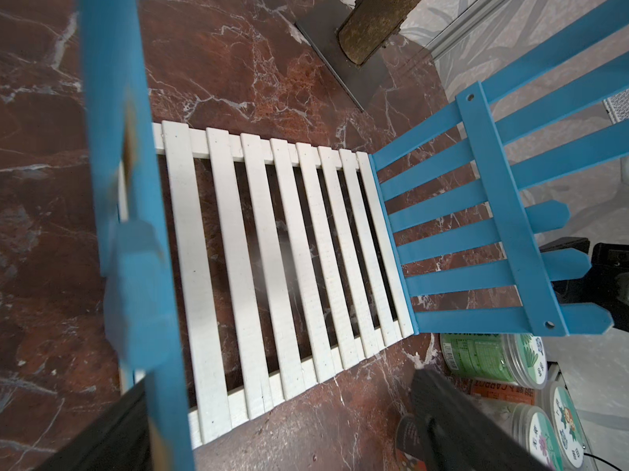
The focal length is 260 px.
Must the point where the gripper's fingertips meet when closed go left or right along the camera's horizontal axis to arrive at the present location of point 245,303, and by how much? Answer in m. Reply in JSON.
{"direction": "left", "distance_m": 0.044}

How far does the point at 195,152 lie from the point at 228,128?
0.185 ft

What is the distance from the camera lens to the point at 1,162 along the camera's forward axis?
0.462ft

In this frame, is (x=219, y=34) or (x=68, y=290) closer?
(x=68, y=290)

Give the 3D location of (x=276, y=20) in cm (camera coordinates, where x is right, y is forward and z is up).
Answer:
(-4.9, 33.1, 25.6)

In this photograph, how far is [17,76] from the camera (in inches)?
6.09

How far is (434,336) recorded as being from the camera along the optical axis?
14.50 inches

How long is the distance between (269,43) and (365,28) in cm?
14.6

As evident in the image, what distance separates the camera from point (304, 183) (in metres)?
0.27

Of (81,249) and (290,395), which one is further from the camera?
(290,395)

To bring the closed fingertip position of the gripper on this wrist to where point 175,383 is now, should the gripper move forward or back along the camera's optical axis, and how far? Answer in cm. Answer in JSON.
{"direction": "back", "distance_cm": 4.1}

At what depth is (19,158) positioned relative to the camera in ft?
0.48

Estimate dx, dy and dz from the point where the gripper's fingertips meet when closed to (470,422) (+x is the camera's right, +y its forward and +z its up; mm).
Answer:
(48, -23, 5)

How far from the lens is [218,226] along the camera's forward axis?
21.0cm

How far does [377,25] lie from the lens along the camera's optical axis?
363 mm

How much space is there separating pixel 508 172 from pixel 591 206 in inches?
18.76

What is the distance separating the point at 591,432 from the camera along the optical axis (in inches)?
23.56

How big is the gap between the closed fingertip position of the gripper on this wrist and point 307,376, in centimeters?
13.6

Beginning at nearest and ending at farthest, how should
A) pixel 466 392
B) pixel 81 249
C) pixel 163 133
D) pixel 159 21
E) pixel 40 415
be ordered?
1. pixel 40 415
2. pixel 81 249
3. pixel 163 133
4. pixel 159 21
5. pixel 466 392

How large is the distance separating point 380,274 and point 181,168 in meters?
0.23

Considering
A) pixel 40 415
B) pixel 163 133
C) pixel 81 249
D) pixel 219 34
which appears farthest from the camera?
pixel 219 34

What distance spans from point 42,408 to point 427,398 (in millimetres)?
190

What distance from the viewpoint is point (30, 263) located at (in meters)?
0.14

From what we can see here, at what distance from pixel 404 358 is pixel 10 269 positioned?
351 mm

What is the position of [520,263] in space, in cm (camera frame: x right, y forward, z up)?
(17.3, 24.2, -2.2)

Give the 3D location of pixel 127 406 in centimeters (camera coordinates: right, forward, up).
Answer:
(-5.3, 7.0, -4.5)

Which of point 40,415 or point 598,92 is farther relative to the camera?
point 598,92
